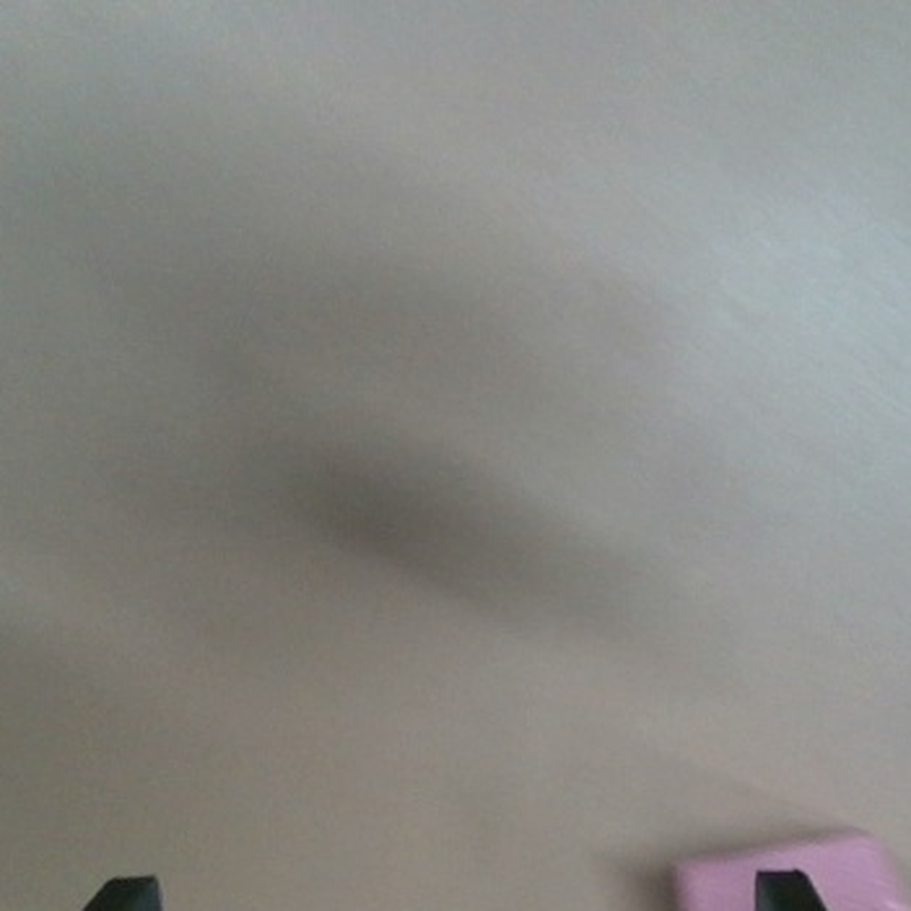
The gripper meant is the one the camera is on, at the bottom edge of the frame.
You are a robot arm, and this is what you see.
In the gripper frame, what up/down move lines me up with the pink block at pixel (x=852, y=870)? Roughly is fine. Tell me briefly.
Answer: You'd move 62 millimeters down.
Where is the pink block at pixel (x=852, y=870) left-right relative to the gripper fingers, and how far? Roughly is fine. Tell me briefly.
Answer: Best guess: 111 millimeters to the right.
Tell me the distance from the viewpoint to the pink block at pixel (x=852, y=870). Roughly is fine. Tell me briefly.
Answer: Estimated at 305 millimeters.
